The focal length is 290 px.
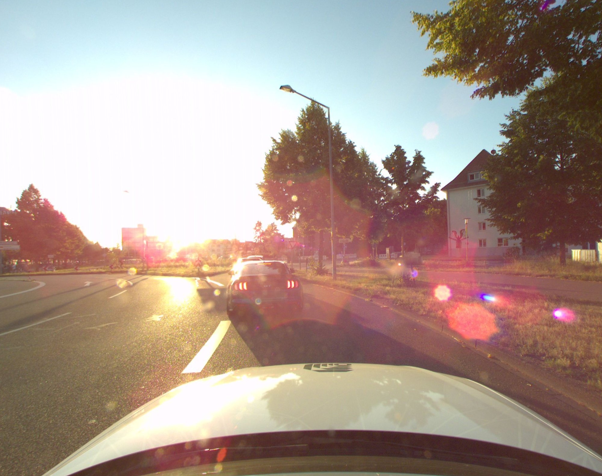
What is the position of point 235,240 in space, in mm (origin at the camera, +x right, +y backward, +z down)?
(-8447, -39719, 362)

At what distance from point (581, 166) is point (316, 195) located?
14579mm

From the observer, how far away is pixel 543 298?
7338 millimetres

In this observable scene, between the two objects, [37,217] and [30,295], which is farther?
[37,217]

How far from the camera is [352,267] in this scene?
2899 centimetres

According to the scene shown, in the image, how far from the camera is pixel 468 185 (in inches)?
1820

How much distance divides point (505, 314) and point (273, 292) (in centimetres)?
507

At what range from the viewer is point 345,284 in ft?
41.5

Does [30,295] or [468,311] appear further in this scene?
[30,295]

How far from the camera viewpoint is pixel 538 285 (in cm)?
993

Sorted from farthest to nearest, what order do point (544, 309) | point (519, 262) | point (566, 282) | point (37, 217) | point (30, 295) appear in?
point (37, 217) > point (519, 262) > point (30, 295) > point (566, 282) > point (544, 309)

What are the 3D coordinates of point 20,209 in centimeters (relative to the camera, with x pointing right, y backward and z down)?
(-4723, -5423, -469)

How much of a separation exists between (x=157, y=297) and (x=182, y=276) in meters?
14.6

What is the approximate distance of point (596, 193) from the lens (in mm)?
12336

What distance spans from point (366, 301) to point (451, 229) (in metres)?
46.2

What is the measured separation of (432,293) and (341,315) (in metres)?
4.19

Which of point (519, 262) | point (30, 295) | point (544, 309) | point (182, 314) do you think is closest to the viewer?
point (544, 309)

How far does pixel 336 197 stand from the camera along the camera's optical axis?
19506 millimetres

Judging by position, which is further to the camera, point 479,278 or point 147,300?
point 479,278

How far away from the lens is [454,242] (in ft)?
158

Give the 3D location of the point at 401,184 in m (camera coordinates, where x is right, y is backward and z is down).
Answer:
(4.09, -11.58, -2.13)

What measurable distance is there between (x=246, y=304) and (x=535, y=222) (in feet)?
48.4

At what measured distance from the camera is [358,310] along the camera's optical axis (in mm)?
7557
